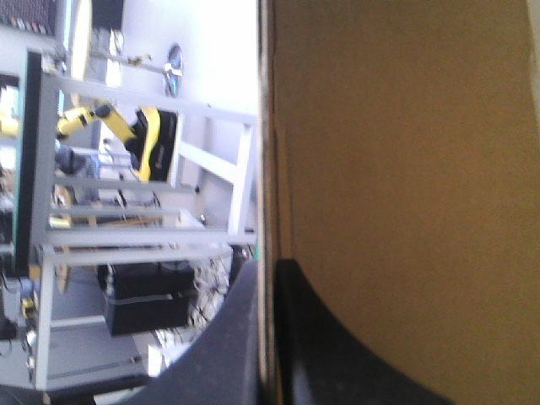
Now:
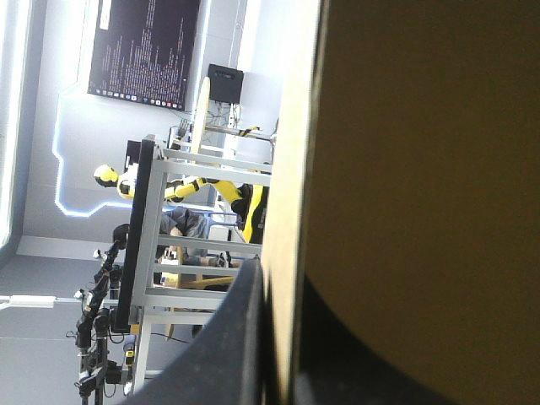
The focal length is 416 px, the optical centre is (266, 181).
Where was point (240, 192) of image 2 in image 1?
[133, 130]
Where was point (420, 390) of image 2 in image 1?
on the gripper
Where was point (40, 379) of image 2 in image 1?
out of view
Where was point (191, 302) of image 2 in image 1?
[99, 236]
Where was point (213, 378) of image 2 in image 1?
on the gripper
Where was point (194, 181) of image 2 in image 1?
[81, 115]
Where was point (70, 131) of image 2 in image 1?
out of view
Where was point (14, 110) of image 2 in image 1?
out of view
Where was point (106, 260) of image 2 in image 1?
out of view
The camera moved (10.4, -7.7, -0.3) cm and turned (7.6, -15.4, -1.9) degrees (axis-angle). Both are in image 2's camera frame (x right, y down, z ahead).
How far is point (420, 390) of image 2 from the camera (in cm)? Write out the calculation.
In image 1: it moves with the camera, so can't triangulate
Estimated depth ≈ 6.0 cm
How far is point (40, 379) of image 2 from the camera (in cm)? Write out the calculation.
In image 1: out of view, so can't triangulate
Estimated depth ≈ 338.0 cm
